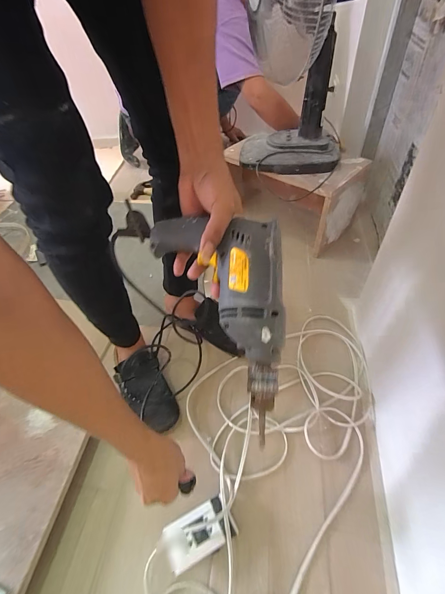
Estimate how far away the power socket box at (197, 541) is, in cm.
52.4
